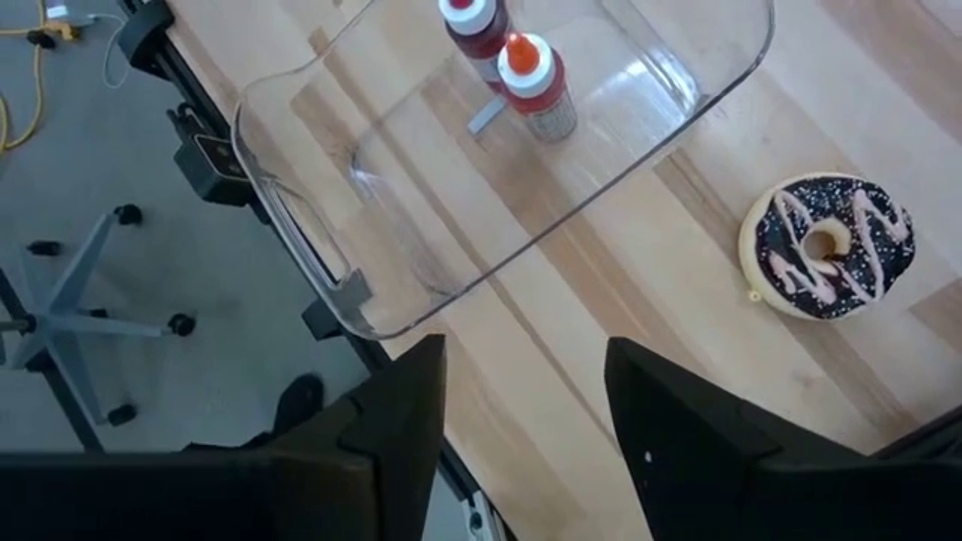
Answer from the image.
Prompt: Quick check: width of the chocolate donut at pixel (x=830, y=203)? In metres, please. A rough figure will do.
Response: Roughly 0.08 m

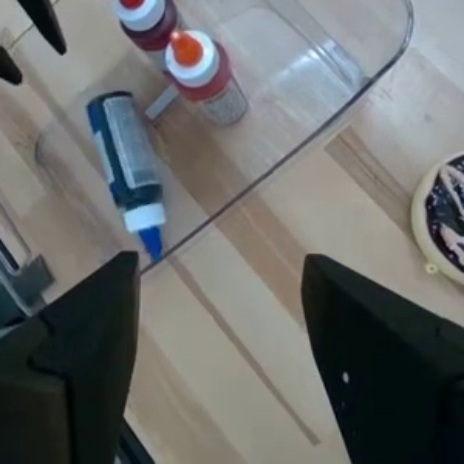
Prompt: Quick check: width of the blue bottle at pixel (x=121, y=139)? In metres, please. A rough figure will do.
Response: Roughly 0.03 m

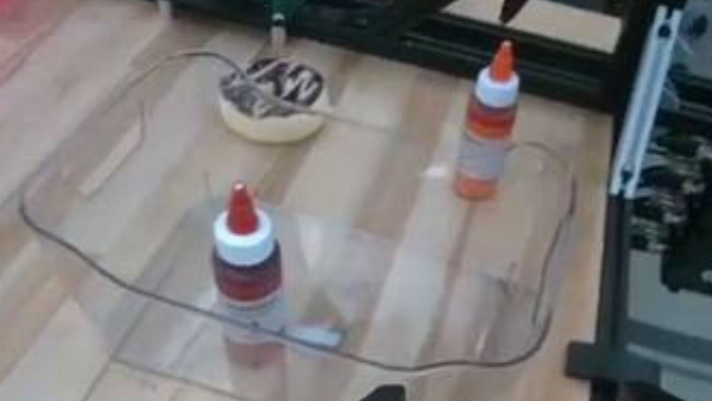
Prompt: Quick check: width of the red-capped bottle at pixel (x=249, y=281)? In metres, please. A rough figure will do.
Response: Roughly 0.03 m

